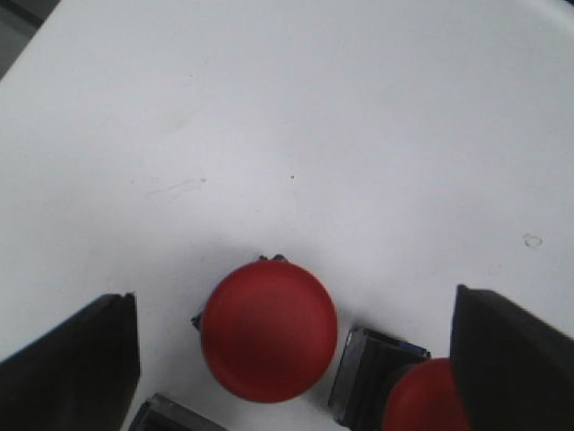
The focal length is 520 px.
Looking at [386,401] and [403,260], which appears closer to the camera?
[386,401]

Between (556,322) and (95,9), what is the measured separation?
24.7 cm

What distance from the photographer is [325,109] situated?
0.773ft

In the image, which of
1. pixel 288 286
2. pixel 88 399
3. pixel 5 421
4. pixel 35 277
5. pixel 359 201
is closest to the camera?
pixel 5 421

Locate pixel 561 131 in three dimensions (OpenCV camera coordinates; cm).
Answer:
(13.3, -4.1, 25.2)

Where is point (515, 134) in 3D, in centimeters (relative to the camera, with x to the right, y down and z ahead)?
(10.9, -3.9, 24.8)

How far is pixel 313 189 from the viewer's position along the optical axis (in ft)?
0.76

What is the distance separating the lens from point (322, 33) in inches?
9.43

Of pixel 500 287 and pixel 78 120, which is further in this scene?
pixel 500 287

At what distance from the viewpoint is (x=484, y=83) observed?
24.9cm

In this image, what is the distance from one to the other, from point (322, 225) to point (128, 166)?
0.281 ft

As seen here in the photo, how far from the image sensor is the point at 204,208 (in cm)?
22.3

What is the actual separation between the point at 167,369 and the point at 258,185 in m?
0.08

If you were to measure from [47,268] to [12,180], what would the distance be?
38mm

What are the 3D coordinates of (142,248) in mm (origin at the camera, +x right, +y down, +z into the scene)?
(-59, 14, 217)

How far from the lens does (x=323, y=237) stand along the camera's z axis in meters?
0.23

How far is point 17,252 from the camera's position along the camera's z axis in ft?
0.69

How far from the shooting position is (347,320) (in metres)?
0.23

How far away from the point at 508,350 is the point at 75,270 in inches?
6.76

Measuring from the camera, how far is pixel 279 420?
0.22 metres

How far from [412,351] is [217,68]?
14.3 centimetres

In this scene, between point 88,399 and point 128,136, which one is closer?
point 88,399

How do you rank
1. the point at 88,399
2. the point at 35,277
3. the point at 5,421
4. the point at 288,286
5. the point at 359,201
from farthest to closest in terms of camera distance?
the point at 359,201, the point at 35,277, the point at 288,286, the point at 88,399, the point at 5,421
